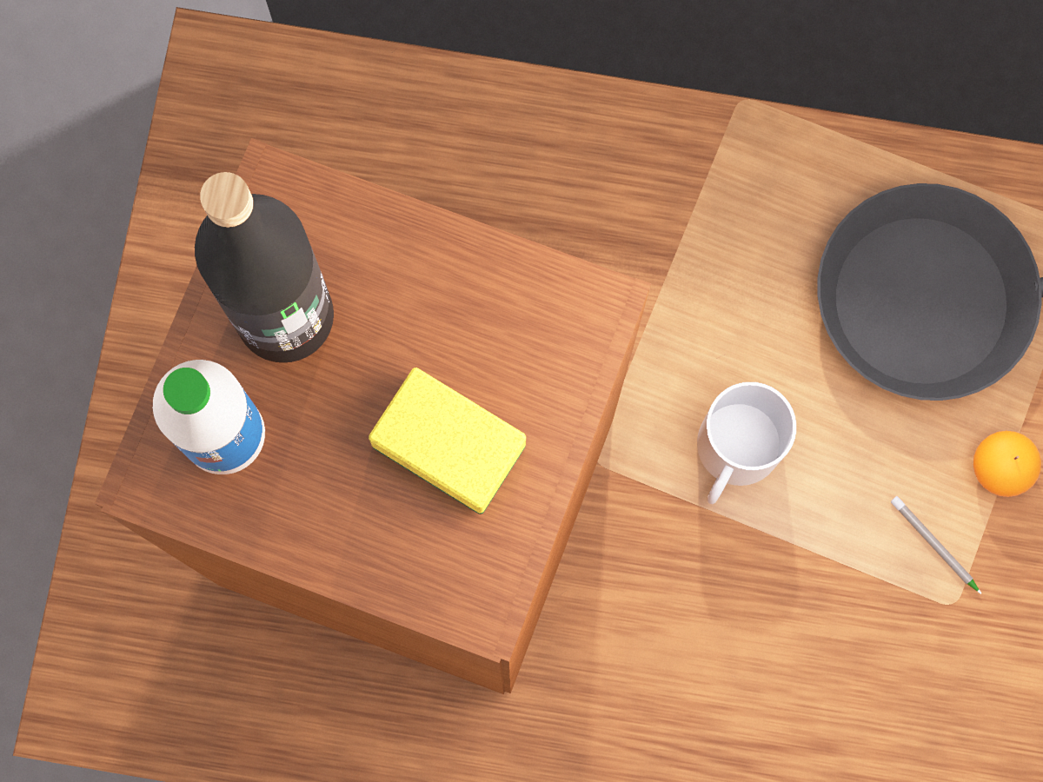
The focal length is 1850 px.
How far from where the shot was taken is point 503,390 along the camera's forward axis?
1.414m

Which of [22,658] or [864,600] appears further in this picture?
[22,658]

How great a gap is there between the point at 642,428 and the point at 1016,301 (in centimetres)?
42.8

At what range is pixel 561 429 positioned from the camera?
4.619 ft

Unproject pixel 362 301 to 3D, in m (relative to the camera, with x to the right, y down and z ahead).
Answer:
(-0.123, -0.069, 1.428)

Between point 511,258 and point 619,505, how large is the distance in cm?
59.1

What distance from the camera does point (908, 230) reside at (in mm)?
2028

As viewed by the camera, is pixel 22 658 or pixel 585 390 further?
pixel 22 658

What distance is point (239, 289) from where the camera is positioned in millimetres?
1225

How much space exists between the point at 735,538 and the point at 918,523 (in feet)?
0.634

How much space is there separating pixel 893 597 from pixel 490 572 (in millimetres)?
707

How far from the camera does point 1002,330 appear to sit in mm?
2005

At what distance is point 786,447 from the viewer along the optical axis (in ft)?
6.233

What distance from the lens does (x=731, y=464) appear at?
1.873m

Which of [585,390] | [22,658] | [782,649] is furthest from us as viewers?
[22,658]

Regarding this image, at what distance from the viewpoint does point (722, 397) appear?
1.903 metres

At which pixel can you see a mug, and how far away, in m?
(745, 435), 1.981 m

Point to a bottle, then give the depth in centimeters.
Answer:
(209, 416), 126.7 centimeters

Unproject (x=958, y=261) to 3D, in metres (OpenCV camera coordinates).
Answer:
(0.478, -0.141, 2.021)
